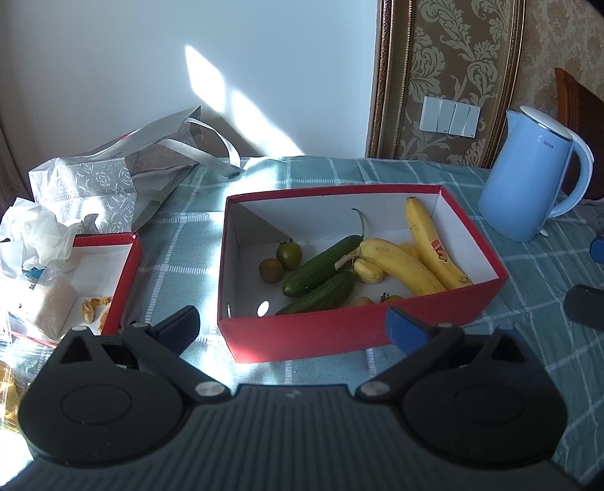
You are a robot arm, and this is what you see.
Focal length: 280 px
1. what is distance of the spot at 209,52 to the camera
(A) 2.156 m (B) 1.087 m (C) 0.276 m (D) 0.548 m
(D) 0.548 m
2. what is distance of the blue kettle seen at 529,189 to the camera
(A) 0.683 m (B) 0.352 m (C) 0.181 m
(B) 0.352 m
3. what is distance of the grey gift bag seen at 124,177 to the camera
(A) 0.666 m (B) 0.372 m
(B) 0.372 m
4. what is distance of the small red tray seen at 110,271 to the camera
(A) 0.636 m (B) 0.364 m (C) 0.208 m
(B) 0.364 m
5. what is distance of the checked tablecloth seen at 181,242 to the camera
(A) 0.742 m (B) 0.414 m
(B) 0.414 m
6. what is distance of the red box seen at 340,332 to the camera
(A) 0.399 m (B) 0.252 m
(B) 0.252 m
